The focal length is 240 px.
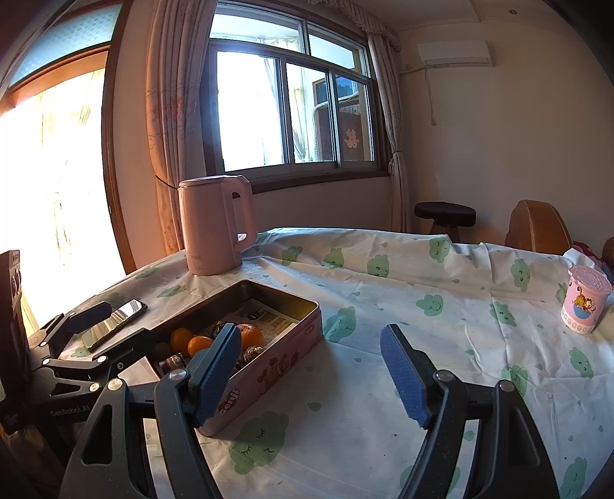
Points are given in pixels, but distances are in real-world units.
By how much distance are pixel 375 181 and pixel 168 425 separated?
2.298 metres

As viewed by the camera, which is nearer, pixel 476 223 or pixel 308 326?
pixel 308 326

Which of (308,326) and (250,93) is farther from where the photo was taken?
(250,93)

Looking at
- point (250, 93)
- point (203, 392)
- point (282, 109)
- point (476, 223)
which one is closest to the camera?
point (203, 392)

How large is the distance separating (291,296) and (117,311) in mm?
371

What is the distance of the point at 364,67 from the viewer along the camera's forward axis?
1770 mm

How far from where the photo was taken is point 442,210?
1765mm

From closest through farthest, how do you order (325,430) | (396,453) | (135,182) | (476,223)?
(396,453), (325,430), (135,182), (476,223)

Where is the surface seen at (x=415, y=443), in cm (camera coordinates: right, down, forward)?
(8.9, 15.1, 14.1)

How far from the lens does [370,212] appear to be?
6.953 feet

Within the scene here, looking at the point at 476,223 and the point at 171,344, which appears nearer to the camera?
the point at 171,344

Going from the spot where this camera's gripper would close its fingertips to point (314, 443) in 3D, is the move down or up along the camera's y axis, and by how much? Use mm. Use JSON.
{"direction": "down", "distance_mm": 115}

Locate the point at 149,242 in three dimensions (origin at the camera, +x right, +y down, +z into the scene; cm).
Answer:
(-78.4, -11.1, 96.3)

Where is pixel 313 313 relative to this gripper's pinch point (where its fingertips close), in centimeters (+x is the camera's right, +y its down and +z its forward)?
(0.3, 1.9, 13.8)

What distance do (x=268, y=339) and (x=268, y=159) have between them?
4.605ft

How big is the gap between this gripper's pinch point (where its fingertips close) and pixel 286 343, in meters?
0.117

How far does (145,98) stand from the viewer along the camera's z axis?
704 mm

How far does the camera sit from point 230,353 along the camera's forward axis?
0.324 ft

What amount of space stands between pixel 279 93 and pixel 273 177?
637 mm

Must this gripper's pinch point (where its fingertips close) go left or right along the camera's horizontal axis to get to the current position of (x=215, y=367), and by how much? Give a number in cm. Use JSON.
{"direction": "left", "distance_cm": 3.9}

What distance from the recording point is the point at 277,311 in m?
0.347

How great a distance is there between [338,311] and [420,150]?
2487 millimetres

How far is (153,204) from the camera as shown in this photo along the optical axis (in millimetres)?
920

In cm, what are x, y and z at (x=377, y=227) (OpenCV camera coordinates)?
(66.2, -36.9, 223.1)

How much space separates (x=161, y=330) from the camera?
9.99 inches

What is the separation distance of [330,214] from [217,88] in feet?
3.986

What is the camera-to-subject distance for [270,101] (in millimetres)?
1307
